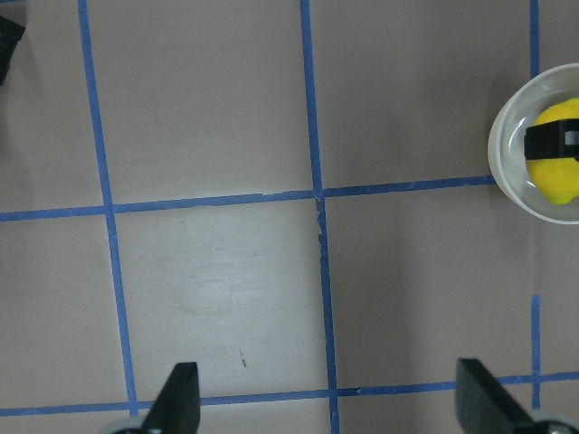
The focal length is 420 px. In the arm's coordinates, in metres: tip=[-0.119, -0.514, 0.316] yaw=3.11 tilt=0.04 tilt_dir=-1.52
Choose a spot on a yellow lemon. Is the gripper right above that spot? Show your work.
Yellow lemon: at (554, 175)
Spot straight below the gripper: (306, 249)
Error right in the picture: about 0.246 m
Error up in the picture: about 0.076 m
Picture right, in the arm's axes = (cos(yaw), sin(yaw)) = (cos(3.11), sin(3.11)) = (-1.000, 0.032)
Picture up, in the arm's axes = (-sin(yaw), cos(yaw)) = (-0.032, -1.000)
Move = error right * picture right + error up * picture up = 0.246 * (-1.000, 0.032) + 0.076 * (-0.032, -1.000) = (-0.248, -0.068) m
New position = tip + move = (-0.119, -0.514) + (-0.248, -0.068) = (-0.367, -0.582) m
Distance to move = sqrt((-0.248)^2 + (-0.068)^2) = 0.257 m
Lined up (within 0.02 m)? 0.257 >= 0.02, so no
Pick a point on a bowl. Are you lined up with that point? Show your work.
Bowl: at (554, 86)
Spot straight below the gripper: (306, 249)
Error right in the picture: about 0.253 m
Error up in the picture: about 0.166 m
Picture right, in the arm's axes = (cos(yaw), sin(yaw)) = (cos(3.11), sin(3.11)) = (-1.000, 0.032)
Picture up, in the arm's axes = (-sin(yaw), cos(yaw)) = (-0.032, -1.000)
Move = error right * picture right + error up * picture up = 0.253 * (-1.000, 0.032) + 0.166 * (-0.032, -1.000) = (-0.258, -0.158) m
New position = tip + move = (-0.119, -0.514) + (-0.258, -0.158) = (-0.377, -0.672) m
Distance to move = sqrt((-0.258)^2 + (-0.158)^2) = 0.303 m
Lined up (within 0.02 m)? 0.303 >= 0.02, so no
